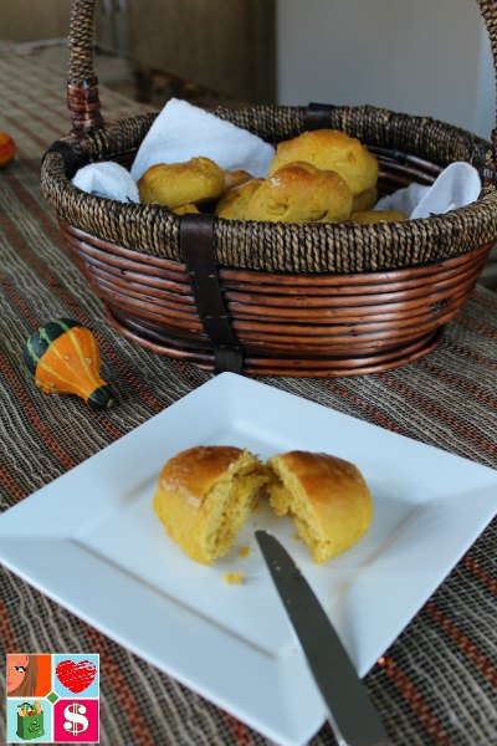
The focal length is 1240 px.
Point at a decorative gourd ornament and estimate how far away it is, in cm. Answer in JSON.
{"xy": [67, 362], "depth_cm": 88.4}
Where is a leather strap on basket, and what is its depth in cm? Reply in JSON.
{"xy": [209, 290], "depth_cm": 86.2}
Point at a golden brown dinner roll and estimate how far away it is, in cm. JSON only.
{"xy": [321, 500], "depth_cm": 70.1}
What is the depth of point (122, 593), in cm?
68.7
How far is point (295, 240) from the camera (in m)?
0.818
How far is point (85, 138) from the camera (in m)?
1.054
